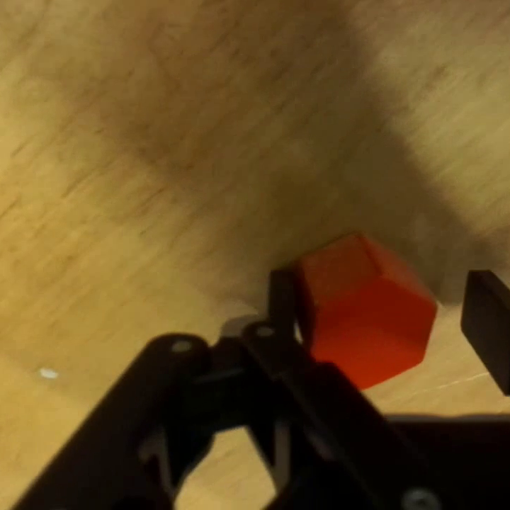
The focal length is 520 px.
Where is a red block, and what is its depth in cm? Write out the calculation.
Location: (375, 326)
Edges: (333, 243), (396, 374)
Size in pixels = √((396 - 333)² + (374 - 243)²) = 145 px
Real size ≈ 4.2 cm
Distance from the camera = focal length × real size / size in pixels = 520 × 4.2 / 145 = 15.1 cm
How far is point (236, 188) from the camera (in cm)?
14.8
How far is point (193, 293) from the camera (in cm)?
16.1
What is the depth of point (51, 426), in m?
0.18
